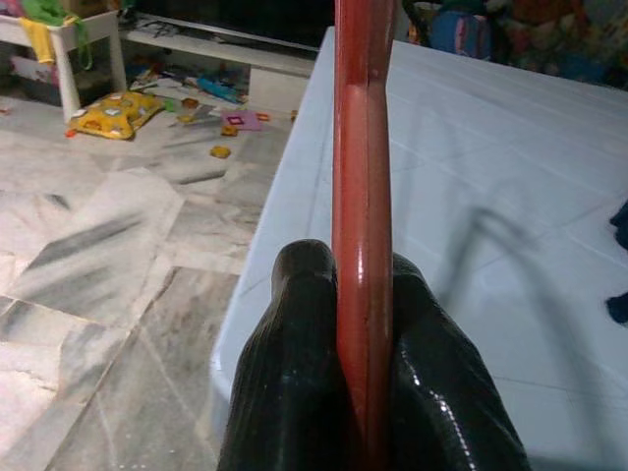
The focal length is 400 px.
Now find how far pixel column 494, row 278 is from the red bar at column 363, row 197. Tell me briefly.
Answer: Around 21.0cm.
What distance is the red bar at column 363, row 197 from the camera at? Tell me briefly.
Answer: 7.0cm, roughly.
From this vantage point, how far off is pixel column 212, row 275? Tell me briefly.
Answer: I'd say 113.2cm.
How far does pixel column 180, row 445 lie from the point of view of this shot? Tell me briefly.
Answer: Looks like 79.3cm.
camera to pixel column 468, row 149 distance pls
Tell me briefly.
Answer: Maybe 40.8cm.
